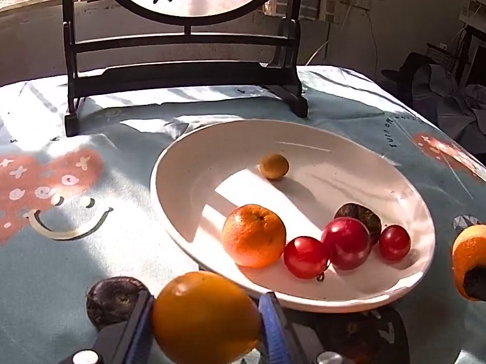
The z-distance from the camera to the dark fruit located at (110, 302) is 187 mm.
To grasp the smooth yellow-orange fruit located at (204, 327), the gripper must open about 37 mm.
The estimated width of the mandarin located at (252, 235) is 44 mm.
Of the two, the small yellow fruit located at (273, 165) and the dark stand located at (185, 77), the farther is the dark stand.
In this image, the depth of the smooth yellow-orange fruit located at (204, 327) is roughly 103 mm.
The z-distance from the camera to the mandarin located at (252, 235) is 205 mm.
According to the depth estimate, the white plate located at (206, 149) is 328 mm from the camera.
